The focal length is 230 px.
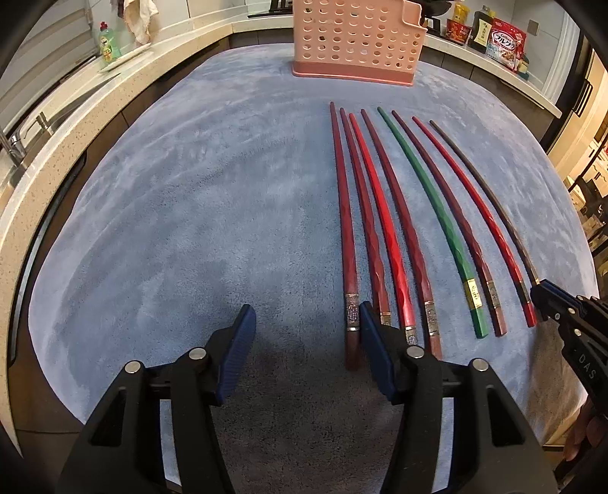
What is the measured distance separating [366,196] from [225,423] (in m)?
0.165

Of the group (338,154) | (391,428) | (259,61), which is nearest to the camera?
(391,428)

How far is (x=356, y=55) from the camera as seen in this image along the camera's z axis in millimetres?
232

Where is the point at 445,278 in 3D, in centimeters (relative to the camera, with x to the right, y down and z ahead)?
(9.1, 2.0, 13.0)

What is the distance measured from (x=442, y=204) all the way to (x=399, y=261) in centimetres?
7.2

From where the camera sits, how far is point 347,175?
167mm

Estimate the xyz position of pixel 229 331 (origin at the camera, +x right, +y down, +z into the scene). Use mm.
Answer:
(-32, 36, 91)

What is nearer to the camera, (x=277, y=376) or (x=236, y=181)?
(x=277, y=376)

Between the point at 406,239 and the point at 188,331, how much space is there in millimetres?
144

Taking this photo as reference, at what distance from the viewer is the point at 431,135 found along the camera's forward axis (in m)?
0.198

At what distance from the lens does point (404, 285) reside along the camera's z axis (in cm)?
12.5

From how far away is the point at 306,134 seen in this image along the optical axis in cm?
19.0

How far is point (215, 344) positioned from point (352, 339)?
6.8cm

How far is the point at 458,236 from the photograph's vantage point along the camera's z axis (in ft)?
0.477

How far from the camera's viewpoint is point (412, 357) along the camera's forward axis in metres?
0.071

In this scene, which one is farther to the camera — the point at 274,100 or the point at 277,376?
the point at 274,100

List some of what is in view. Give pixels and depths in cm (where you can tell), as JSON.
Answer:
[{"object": "green chopstick", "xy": [438, 203], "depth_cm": 15.5}, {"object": "green soap bottle", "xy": [108, 43]}, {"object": "blue-grey mat", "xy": [189, 212], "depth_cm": 15.0}, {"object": "speckled counter", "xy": [57, 160]}, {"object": "brown chopstick", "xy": [488, 191], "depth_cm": 16.8}, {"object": "pink perforated holder", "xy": [357, 41]}]

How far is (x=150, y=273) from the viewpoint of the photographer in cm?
12.8
